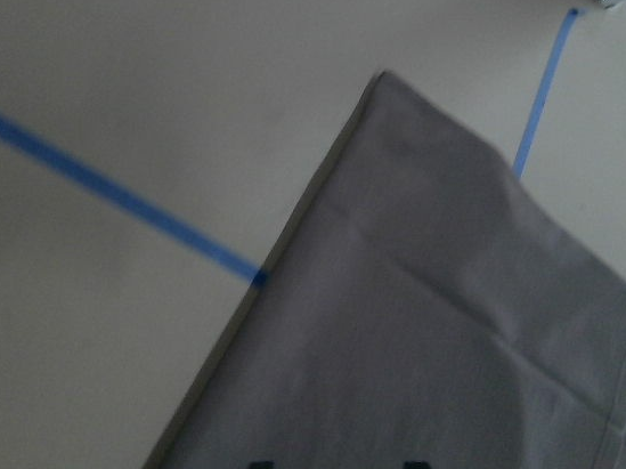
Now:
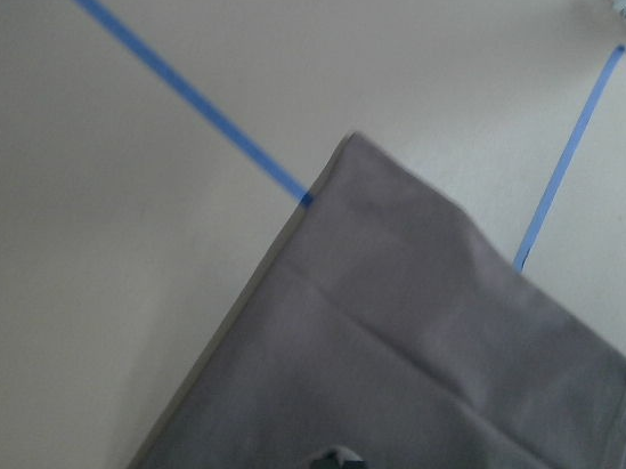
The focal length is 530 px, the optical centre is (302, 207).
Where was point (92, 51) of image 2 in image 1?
out of view
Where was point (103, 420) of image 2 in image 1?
[67, 456]
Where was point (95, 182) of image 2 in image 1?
[17, 159]
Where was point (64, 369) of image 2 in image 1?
[9, 403]
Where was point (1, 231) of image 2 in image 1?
out of view
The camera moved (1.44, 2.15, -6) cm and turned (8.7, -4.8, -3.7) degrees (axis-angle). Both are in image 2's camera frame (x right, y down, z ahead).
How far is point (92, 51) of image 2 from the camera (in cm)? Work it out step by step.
In image 1: out of view, so can't triangulate
Depth by eye ≈ 30.9 cm
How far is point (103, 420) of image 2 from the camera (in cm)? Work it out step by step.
In image 1: (67, 456)
Lens distortion: small
Corrected for the turn = (67, 456) rotated by (-8.7, 4.8, 3.7) degrees = (82, 535)
Shift in y = 535 - 420 = 115 px
Pixels from centre = 535 - 207 = 328 px
Depth = (focal length * move down - pixels from centre * move ahead) / shift = (530 * 2.15 - 328 * (-6)) / 115 = (1139.5 - (-1968)) / 115 = 3107.5 / 115 = 27.0 cm
